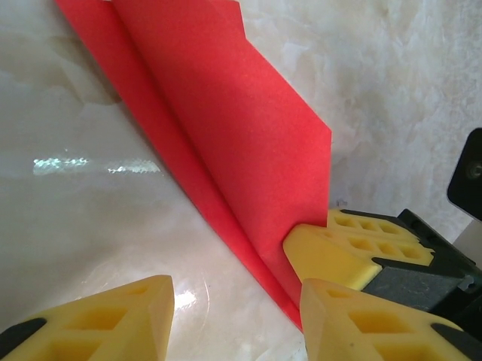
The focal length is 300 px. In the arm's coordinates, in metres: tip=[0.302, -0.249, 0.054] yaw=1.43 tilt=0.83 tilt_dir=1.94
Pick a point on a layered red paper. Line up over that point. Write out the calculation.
Layered red paper: at (235, 134)
Going straight down, the gripper lands at: (171, 259)
Offset right in the picture ≈ 0.014 m
Offset up in the picture ≈ 0.051 m
Picture right, in the arm's axes = (cos(yaw), sin(yaw)) = (cos(1.43), sin(1.43)) = (0.140, 0.990)
Picture up, in the arm's axes = (-sin(yaw), cos(yaw)) = (-0.990, 0.140)
Move = offset right · picture right + offset up · picture up = 0.014 · (0.140, 0.990) + 0.051 · (-0.990, 0.140) = (-0.049, 0.021) m
Target = tip + move = (0.302, -0.249) + (-0.049, 0.021) = (0.253, -0.228) m
Length of the move = √((-0.049)² + 0.021²) = 0.053 m
Lined up to begin with (within 0.02 m)? 0.053 ≥ 0.02, so no
